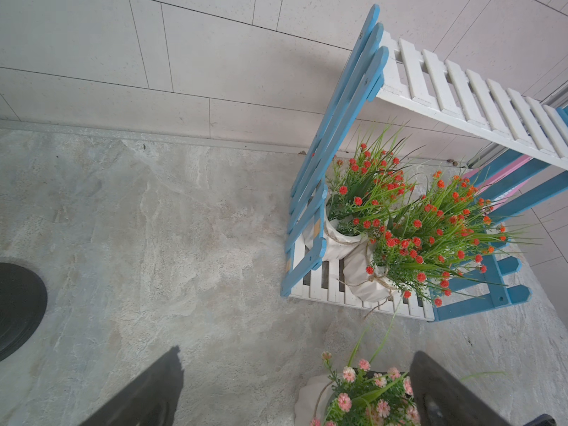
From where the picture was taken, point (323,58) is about 41.8 cm away.
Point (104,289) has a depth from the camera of 32.5 cm.
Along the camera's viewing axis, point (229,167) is 46.7 cm out.
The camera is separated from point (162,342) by 31.2 cm.
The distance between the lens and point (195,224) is 39.6 cm.
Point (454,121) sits 22.0 cm from the camera.
